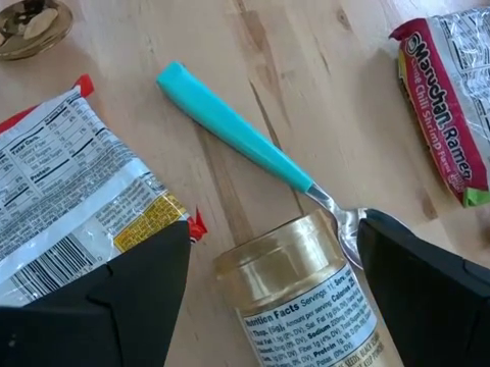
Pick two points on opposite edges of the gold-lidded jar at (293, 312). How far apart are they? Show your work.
True size ≈ 5.4 cm
Edges: (247, 335), (358, 281)
Size in the image = √((358 − 247)² + (335 − 281)²) = 123 px
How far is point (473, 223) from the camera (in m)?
0.219
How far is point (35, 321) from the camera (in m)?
0.040
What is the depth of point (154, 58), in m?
0.210
